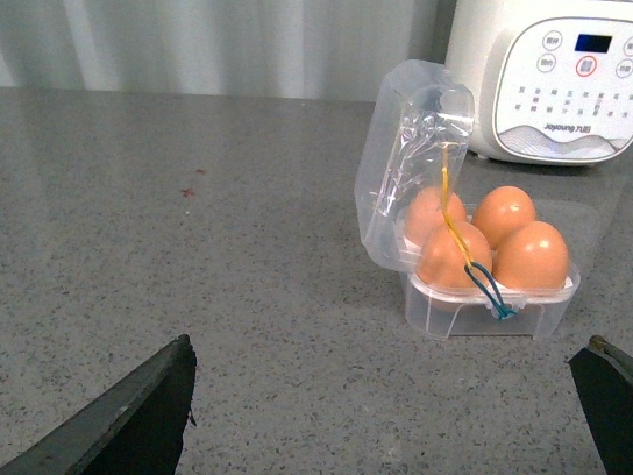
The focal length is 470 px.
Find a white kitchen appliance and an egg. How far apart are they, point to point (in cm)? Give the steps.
White kitchen appliance: pixel (556, 50), depth ≈ 41.6 cm
Egg: pixel (533, 259), depth ≈ 24.7 cm
Gap across the image ≈ 20.8 cm
Depth gap = 41.6 − 24.7 = 16.9 cm
Total distance = √(gap across the image² + depth gap²) = √(20.8² + 16.9²) = 26.8 cm
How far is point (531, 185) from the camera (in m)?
0.472
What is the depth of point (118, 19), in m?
0.641
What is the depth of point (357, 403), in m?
0.223
